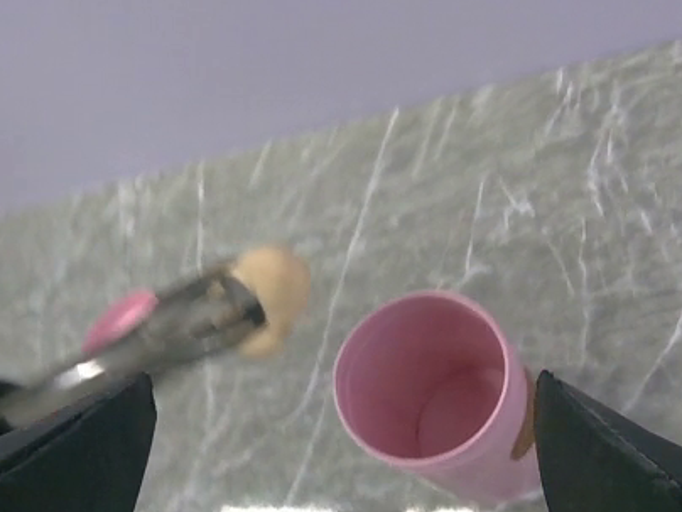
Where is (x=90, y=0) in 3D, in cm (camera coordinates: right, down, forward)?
(-22.3, -22.6, 61.4)

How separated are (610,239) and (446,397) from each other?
0.597 ft

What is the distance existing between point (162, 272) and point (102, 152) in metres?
0.18

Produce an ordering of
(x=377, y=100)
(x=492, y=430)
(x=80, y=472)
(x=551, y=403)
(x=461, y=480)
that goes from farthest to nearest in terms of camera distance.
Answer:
(x=377, y=100), (x=461, y=480), (x=492, y=430), (x=551, y=403), (x=80, y=472)

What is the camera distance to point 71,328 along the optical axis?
759mm

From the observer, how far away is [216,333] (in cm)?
29.2

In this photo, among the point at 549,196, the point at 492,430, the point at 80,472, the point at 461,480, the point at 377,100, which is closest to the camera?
the point at 80,472

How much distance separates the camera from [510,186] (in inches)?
23.09

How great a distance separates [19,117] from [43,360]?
275 millimetres

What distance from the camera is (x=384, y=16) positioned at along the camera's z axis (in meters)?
0.60

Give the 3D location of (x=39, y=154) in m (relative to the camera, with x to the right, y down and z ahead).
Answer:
(-0.364, -0.121, 0.824)

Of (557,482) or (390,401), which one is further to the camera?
(390,401)

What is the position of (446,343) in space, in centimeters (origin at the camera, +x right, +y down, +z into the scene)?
(7.5, 6.2, 46.6)

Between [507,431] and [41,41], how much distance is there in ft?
1.87

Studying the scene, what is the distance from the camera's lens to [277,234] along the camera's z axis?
0.68m

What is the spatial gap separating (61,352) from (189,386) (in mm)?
197

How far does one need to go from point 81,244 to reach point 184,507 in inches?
14.80

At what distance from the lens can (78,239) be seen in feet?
2.71

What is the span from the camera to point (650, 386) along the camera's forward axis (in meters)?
0.46

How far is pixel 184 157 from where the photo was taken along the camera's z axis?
2.627ft

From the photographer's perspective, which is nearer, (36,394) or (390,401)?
(36,394)

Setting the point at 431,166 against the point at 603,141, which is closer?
the point at 603,141

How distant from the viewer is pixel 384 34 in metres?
0.61
